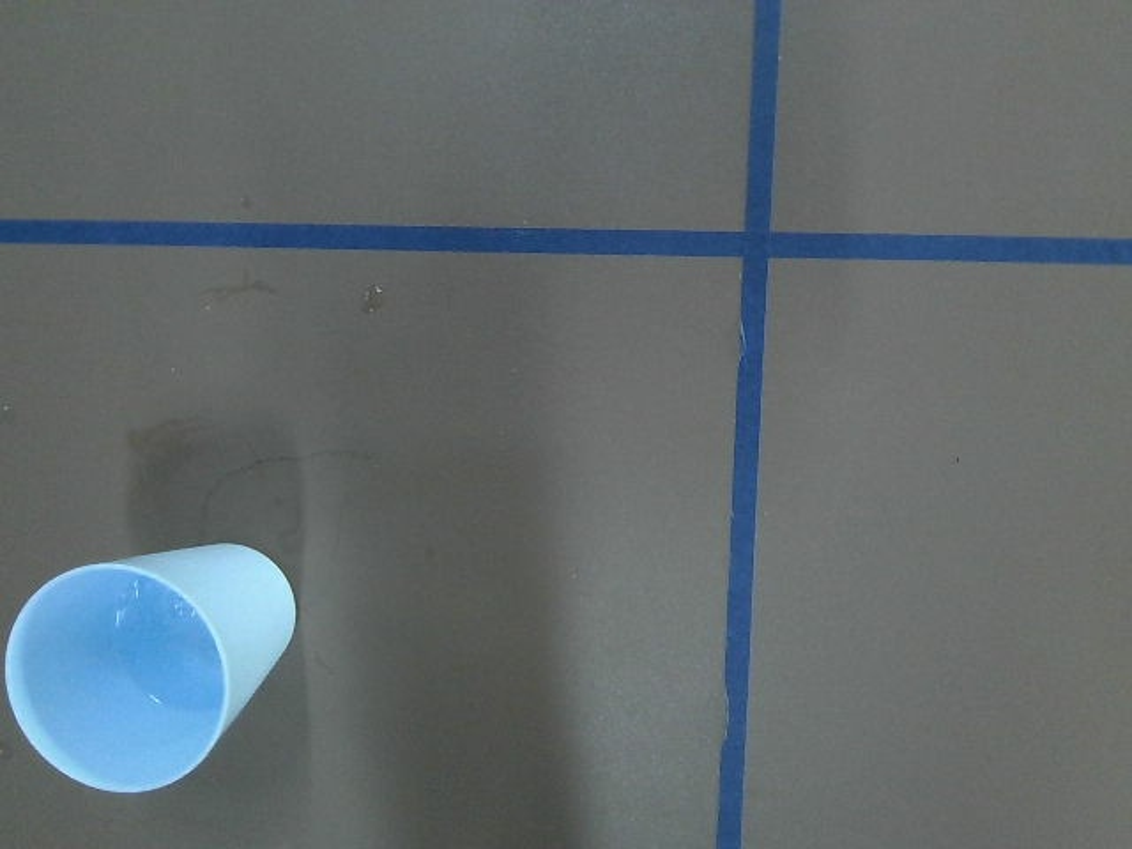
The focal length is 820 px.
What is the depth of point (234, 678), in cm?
27.2
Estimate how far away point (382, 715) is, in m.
0.35
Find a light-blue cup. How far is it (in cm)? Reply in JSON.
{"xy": [135, 658], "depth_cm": 32.1}
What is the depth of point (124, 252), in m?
0.34
